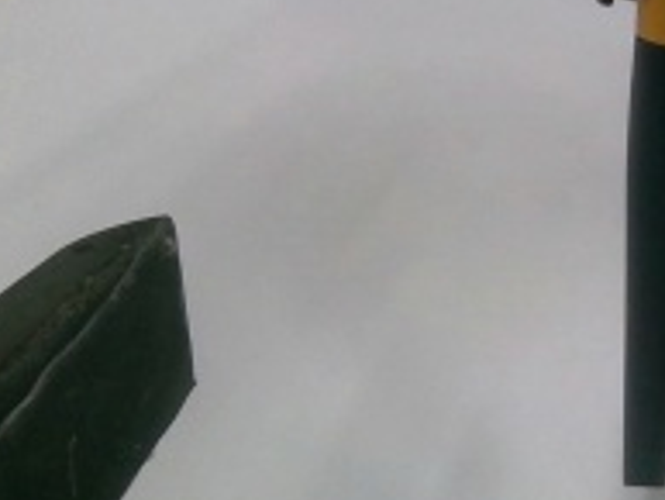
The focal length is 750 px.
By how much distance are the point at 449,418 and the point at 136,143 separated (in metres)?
0.181

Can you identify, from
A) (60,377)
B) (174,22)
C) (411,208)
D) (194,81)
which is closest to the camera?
(60,377)

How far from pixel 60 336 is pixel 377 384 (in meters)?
0.171

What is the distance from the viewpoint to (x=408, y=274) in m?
0.271

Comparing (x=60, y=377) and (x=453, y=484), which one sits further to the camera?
(x=453, y=484)

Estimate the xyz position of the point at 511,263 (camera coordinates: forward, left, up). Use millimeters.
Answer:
(276, -68, -5)

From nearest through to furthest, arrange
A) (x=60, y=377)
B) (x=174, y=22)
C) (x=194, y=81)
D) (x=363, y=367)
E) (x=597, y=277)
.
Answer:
(x=60, y=377) < (x=363, y=367) < (x=597, y=277) < (x=194, y=81) < (x=174, y=22)

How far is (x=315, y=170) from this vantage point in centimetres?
31.6

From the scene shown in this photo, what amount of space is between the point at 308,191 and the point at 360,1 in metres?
0.189

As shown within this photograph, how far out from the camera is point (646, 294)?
125 mm

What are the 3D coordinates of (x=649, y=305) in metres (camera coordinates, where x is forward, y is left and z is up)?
(0.126, -0.056, -0.010)

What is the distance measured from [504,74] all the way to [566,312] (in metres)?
0.172

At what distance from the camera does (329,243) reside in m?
0.283

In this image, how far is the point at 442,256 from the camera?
27.8 centimetres

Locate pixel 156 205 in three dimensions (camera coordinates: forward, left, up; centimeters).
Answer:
(29.7, 6.4, 1.7)

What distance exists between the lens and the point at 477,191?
30.8 cm

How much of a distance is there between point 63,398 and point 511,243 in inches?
9.20

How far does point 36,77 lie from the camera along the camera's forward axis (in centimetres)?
36.3

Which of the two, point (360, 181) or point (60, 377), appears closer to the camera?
point (60, 377)

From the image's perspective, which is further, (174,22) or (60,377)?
(174,22)

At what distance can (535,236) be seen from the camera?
28.8 centimetres

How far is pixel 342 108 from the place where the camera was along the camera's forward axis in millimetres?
353

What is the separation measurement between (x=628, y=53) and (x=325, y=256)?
24.9 cm
